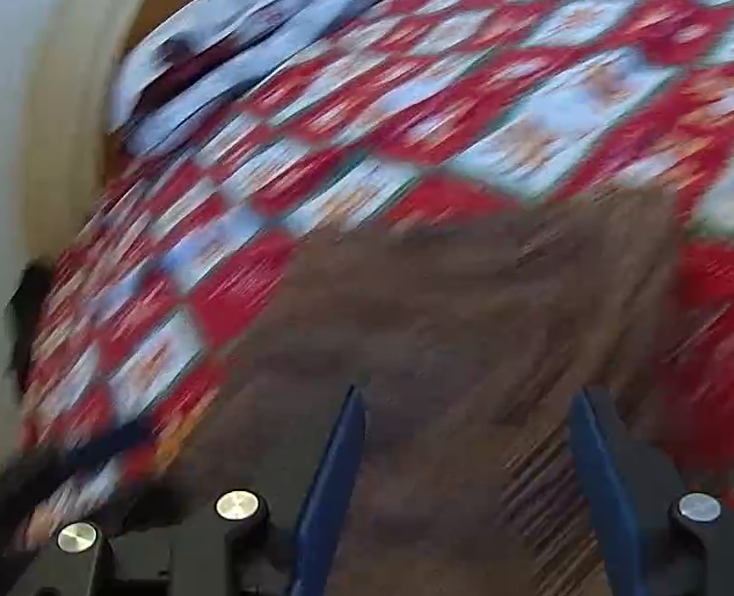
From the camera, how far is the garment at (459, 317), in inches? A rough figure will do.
about 8 in
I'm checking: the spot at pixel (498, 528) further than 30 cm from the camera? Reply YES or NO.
NO
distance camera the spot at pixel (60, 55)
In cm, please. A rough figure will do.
about 98 cm
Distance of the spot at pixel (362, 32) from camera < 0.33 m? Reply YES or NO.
NO
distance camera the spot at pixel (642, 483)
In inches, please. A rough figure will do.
about 3 in
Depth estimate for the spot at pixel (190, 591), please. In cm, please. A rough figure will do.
about 6 cm
